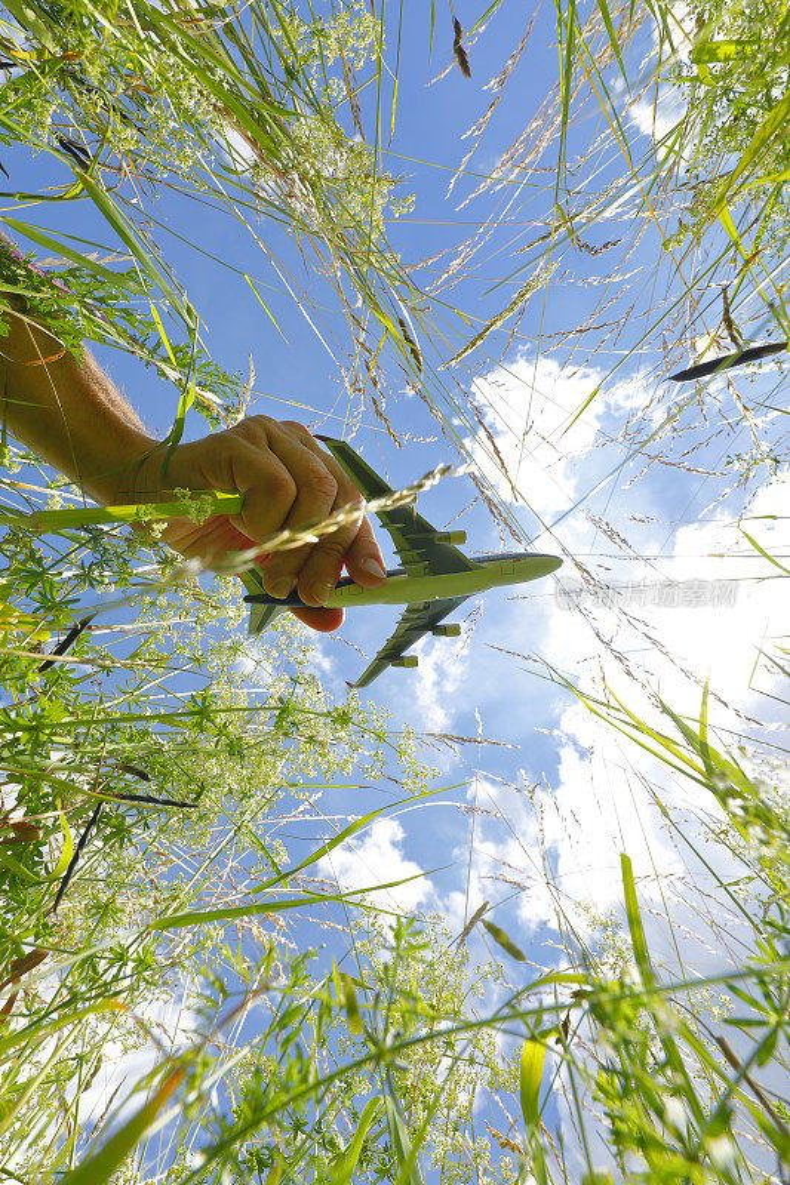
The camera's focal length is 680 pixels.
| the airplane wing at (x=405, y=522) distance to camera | 328 mm. |
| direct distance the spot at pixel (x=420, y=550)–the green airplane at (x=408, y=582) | 17 mm. |
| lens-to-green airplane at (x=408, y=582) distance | 327 mm. |
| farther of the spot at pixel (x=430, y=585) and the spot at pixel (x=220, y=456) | The spot at pixel (x=430, y=585). |
